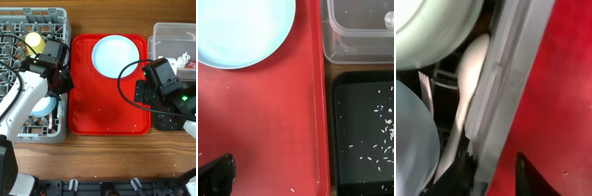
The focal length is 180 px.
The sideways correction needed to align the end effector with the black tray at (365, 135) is 6.7 cm right.
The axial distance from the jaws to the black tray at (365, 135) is 14.1 cm.
